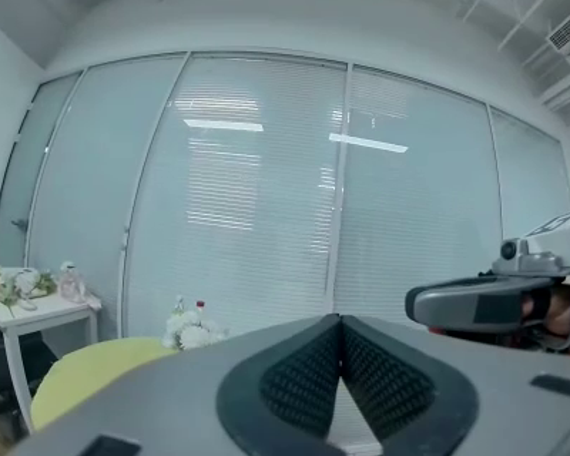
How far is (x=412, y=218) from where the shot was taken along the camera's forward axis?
99.4 centimetres

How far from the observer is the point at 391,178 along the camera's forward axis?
3.365 feet

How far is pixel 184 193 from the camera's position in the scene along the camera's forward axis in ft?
3.722

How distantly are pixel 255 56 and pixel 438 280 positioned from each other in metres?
1.774

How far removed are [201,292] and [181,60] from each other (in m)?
1.502

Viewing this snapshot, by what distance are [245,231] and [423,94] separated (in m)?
1.401

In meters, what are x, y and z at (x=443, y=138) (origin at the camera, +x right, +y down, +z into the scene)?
(0.956, -0.552, 1.014)

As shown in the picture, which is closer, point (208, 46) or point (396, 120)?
point (396, 120)

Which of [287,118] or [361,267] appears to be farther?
[287,118]

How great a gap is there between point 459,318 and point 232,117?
4.345 feet

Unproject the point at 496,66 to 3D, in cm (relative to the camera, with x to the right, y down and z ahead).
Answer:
(180.8, -146.9, 100.4)

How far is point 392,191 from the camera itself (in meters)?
1.019

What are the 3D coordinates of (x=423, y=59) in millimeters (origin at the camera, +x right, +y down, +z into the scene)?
(953, -1252, 1075)

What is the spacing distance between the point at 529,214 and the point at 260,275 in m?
1.828

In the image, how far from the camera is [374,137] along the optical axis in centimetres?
105.9

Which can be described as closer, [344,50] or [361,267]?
[361,267]

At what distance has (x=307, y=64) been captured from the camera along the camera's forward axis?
1157 millimetres

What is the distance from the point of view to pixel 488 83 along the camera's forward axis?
1004 mm

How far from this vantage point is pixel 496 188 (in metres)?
0.944

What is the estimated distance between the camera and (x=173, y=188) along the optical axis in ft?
3.748

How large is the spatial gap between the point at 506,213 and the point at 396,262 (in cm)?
89.1
